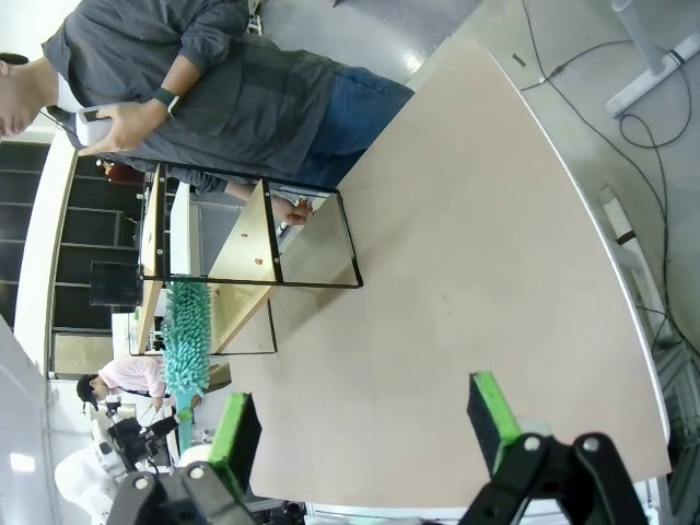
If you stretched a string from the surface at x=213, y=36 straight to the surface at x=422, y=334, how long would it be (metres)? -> Looks like 0.645 m.
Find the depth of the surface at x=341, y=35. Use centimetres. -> The camera is 241.9 cm from the surface at x=341, y=35.
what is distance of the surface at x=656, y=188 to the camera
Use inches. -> Close to 35.4 in.
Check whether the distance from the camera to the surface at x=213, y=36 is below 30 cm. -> nope
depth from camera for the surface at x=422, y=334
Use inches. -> About 21.4 in.
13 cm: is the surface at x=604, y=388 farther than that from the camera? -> yep
